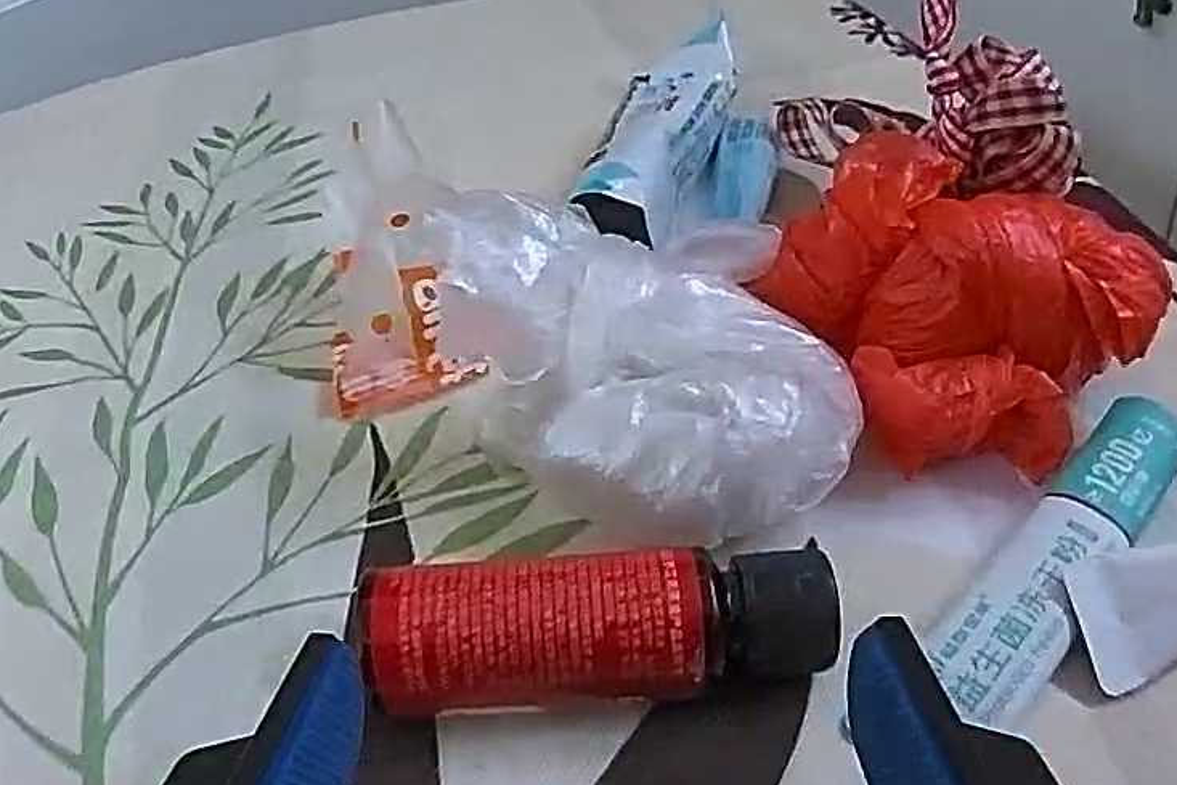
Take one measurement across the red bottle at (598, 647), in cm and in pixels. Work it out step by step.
Physical size ≈ 2.1 cm
Opposite edges: (591, 554), (602, 700)
Apparent size = √((602 - 591)² + (700 - 554)²) = 146 px
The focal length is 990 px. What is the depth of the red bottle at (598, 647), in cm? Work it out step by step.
Depth = focal length · physical size / apparent size = 990 · 2.1 / 146 = 14.2 cm
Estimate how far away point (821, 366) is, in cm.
16.5
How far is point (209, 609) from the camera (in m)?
0.169
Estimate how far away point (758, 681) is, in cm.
15.2
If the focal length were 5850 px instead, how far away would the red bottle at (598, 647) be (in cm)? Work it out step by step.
Depth = focal length · physical size / apparent size = 5850 · 2.1 / 146 = 84.1 cm
